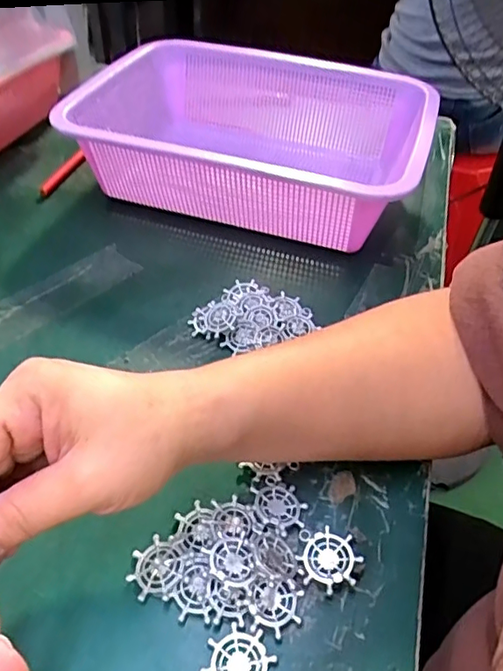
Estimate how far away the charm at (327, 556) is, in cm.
27.3
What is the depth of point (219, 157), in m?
0.45
